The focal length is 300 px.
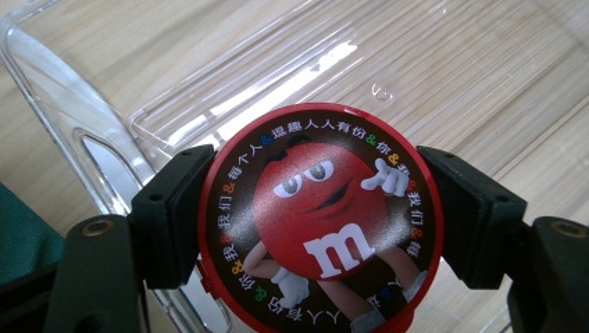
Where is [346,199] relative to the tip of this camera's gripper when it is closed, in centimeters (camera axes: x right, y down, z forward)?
(0.4, 0.2, -3.1)

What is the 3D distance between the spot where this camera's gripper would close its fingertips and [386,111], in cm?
8.3

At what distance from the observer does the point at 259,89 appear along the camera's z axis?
173 millimetres

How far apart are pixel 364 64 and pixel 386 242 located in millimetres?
129

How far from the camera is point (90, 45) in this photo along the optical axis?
17.8cm

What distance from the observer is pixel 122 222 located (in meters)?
0.07

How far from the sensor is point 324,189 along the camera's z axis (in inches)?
3.22

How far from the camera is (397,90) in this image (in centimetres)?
17.6

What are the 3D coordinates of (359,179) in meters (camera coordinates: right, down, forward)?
(0.018, 0.004, 0.082)

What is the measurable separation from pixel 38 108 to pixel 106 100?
3.7 centimetres

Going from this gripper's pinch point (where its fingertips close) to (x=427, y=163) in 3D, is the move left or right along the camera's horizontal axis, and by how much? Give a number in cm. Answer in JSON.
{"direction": "right", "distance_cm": 3.2}

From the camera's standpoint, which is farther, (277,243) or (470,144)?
(470,144)

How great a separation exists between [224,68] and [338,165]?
0.395 feet

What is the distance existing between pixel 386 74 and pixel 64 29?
19.5 cm

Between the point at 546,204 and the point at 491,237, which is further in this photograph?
the point at 546,204

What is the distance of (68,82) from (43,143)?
0.121ft

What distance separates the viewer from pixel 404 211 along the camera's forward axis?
81mm

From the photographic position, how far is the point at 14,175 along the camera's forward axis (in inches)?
6.19

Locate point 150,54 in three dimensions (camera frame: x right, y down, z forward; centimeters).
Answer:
(-8.4, -6.6, 17.7)

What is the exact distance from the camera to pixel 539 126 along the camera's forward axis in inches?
6.89

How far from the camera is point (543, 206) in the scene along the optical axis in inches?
6.46

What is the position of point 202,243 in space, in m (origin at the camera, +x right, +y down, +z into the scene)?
(-0.024, 0.021, 0.080)

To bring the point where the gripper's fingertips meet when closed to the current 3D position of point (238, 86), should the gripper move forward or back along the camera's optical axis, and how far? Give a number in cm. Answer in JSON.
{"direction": "forward", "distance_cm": 6.0}

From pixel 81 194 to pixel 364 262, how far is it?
15.2cm

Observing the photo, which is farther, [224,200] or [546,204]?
[546,204]
